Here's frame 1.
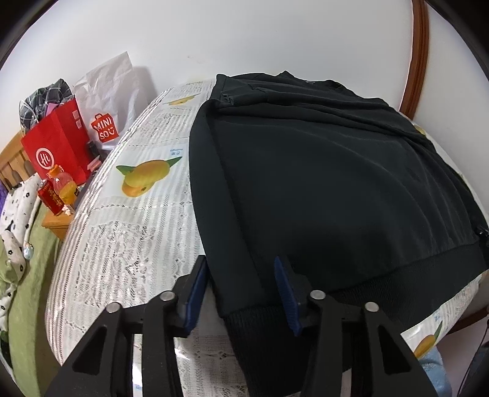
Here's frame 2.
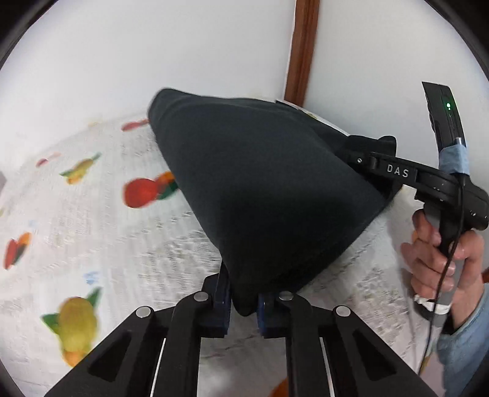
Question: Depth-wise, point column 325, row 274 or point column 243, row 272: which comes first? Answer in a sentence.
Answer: Point column 243, row 272 sits closer.

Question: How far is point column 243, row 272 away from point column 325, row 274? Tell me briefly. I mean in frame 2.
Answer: About 7.3cm, straight-line.

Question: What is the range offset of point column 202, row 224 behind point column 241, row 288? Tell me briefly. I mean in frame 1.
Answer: Something like 2.7cm.

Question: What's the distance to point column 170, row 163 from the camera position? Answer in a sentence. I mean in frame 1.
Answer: The camera is 19.1cm from point column 170, row 163.

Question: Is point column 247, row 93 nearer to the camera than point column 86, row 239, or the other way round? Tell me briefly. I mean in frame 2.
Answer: Point column 86, row 239.

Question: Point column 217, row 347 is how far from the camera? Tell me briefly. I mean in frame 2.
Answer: Close to 8.8cm.

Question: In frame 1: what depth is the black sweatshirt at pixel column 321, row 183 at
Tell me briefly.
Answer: Roughly 15.4cm from the viewpoint.

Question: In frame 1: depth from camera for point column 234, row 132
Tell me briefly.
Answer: Close to 20.9cm.

